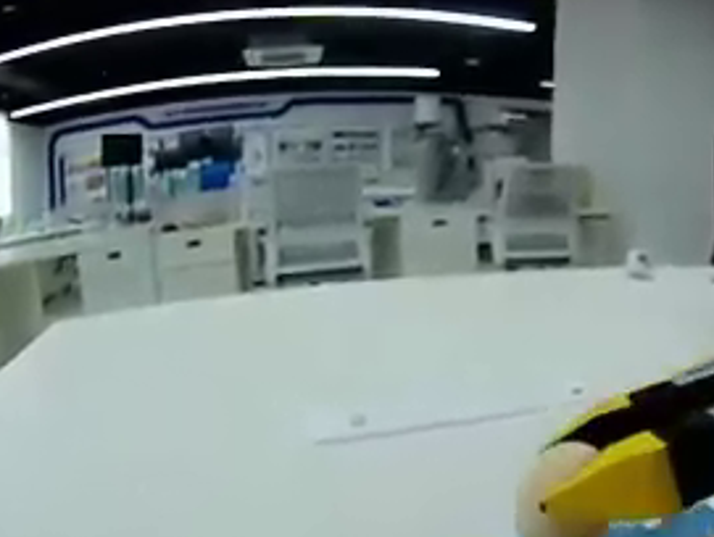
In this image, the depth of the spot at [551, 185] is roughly 8.9ft.
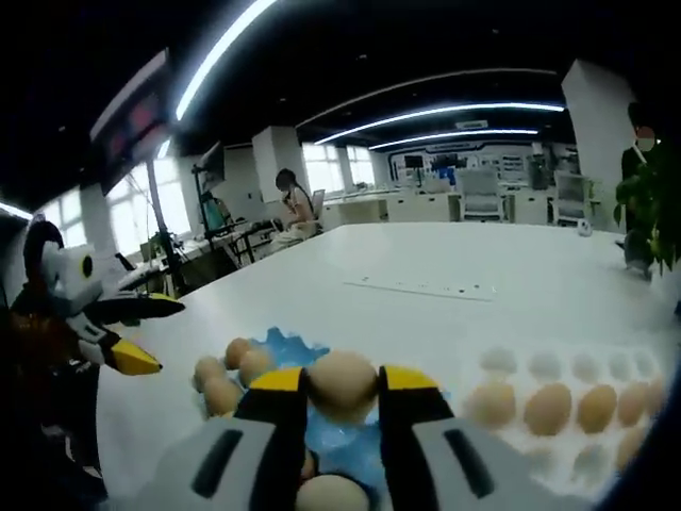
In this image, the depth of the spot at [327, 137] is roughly 16.7ft.
